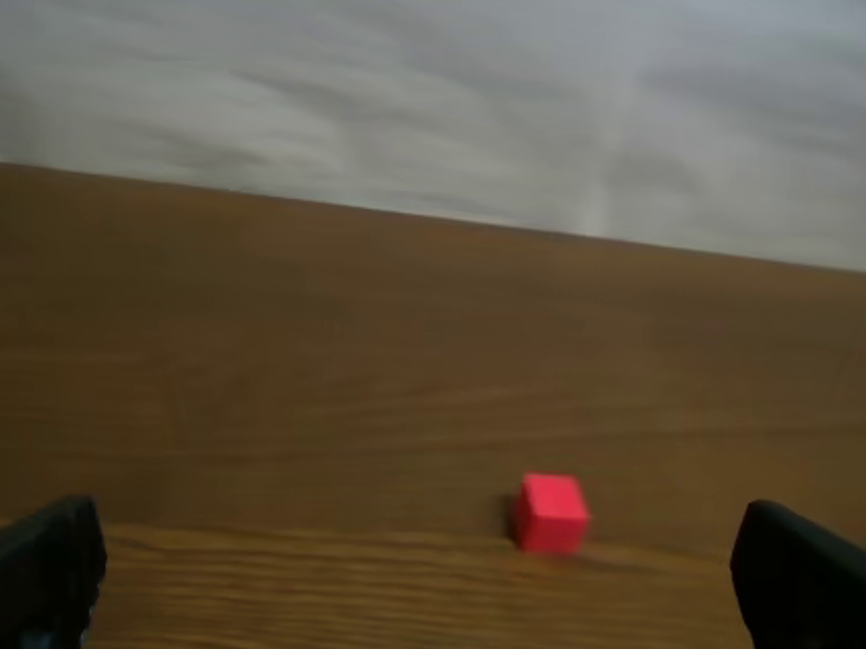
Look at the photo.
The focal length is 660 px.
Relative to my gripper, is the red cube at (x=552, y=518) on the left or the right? The red cube at (x=552, y=518)? right.
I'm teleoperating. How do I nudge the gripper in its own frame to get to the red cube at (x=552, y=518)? The gripper should go 6.1 cm right, 15.2 cm down and 15.8 cm forward.
